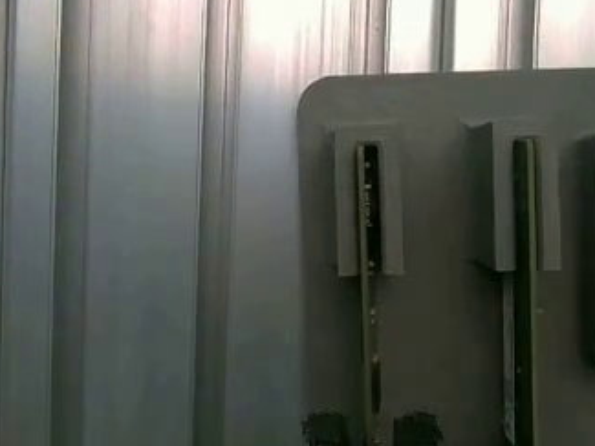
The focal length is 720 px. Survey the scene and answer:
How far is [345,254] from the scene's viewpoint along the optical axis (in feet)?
0.555

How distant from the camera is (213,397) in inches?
7.84

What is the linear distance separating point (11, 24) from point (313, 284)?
108 millimetres

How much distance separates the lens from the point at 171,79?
0.641ft

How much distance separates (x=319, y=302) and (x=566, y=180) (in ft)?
0.234

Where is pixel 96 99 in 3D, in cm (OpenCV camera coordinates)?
(-5.5, -3.4, 19.6)

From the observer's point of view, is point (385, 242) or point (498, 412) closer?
point (385, 242)

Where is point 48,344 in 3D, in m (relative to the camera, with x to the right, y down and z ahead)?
(-0.068, 0.033, 0.200)

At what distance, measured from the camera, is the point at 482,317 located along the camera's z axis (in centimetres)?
18.7

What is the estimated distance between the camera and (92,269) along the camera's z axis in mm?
198

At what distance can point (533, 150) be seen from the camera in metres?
0.162

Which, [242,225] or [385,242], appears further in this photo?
[242,225]

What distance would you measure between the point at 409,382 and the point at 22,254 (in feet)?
0.361

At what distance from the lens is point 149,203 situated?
197 millimetres

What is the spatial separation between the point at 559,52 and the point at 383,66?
0.155ft

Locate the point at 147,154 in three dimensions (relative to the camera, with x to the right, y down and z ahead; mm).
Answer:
(-41, -19, 196)

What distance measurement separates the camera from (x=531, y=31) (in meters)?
0.192

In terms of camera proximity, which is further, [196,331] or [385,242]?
[196,331]

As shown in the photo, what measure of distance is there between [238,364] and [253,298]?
1.8cm

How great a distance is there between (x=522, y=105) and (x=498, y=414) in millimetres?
81

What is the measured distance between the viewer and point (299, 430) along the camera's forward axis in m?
0.196
